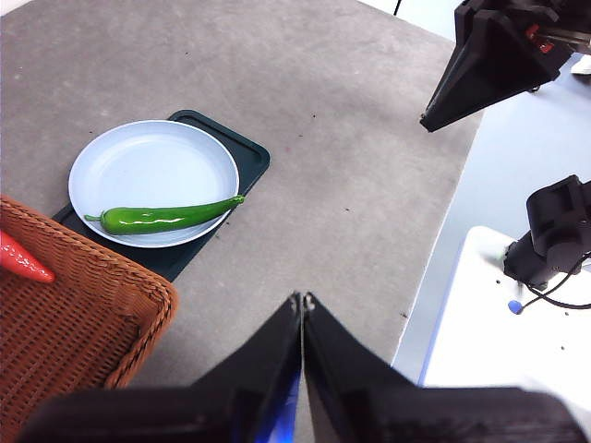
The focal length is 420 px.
Tell me how far into the scene the plate at column 158, row 157 sits, measured from the camera.
=> Roughly 57.7 cm
How far back from the lens is the spot at pixel column 134, row 137?
=> Roughly 57.8 cm
How far back from the lens is the spot at pixel column 233, row 287?
=> Roughly 49.2 cm
What's the distance to the spot at pixel column 237, row 33 from the camera position?
=> Roughly 76.4 cm
From this vantage point, how far off is the spot at pixel column 199, row 315?
=> Roughly 46.8 cm
Given the spot at pixel column 103, row 212 and the spot at pixel column 33, row 106, return the one closer to the camera.
=> The spot at pixel column 103, row 212
What's the camera depth reading for the spot at pixel column 484, row 31?
=> Roughly 25.3 cm
